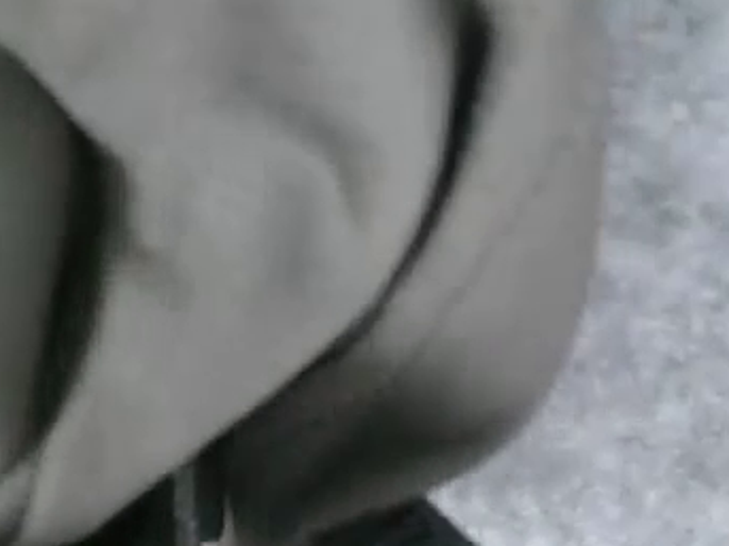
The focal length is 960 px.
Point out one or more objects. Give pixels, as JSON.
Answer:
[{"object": "olive shirt", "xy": [120, 143]}]

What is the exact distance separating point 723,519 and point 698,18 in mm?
70

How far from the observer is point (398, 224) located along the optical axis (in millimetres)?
102

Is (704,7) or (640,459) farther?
(640,459)

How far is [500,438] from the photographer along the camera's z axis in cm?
12.3

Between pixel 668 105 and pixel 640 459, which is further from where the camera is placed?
pixel 640 459

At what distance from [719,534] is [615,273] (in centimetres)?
4.5

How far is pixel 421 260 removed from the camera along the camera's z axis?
0.348ft

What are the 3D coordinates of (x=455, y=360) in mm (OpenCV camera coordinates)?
(11, 10, 114)

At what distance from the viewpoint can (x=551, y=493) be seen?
0.132 m

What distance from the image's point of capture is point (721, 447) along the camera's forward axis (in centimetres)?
12.9

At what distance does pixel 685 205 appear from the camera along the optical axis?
11.3 centimetres

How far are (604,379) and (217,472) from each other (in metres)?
0.050

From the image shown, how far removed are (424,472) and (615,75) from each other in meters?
0.051

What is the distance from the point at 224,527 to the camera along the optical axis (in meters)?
0.123

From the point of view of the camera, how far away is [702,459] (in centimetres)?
13.0

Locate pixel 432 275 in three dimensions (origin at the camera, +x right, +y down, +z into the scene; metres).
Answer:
(0.008, 0.000, 0.107)
